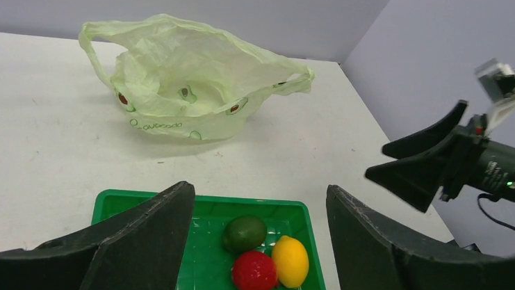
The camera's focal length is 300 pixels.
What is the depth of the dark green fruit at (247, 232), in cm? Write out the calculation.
True size ~ 8.0 cm
Edge pixels: (222, 240), (265, 227)
Apparent size = sqrt((265 - 222)**2 + (240 - 227)**2) = 45 px
Distance from the camera = focal length * true size / apparent size = 300 * 8.0 / 45 = 53.3 cm
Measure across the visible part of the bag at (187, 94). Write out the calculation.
True size ~ 21.6 cm
Edge pixels: (178, 137), (204, 24)
Apparent size = sqrt((204 - 178)**2 + (137 - 24)**2) = 116 px
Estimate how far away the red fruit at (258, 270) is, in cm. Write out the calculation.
True size ~ 6.9 cm
Edge pixels: (238, 288), (271, 259)
Apparent size = sqrt((271 - 238)**2 + (288 - 259)**2) = 44 px
Distance from the camera = focal length * true size / apparent size = 300 * 6.9 / 44 = 47.0 cm
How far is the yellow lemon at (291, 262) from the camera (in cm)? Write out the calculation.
True size ~ 9.1 cm
Edge pixels: (283, 235), (299, 286)
Apparent size = sqrt((299 - 283)**2 + (286 - 235)**2) = 53 px
Distance from the camera = focal length * true size / apparent size = 300 * 9.1 / 53 = 51.5 cm
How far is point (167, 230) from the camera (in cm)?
11.4
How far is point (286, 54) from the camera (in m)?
1.005
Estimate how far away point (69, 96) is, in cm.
59.6
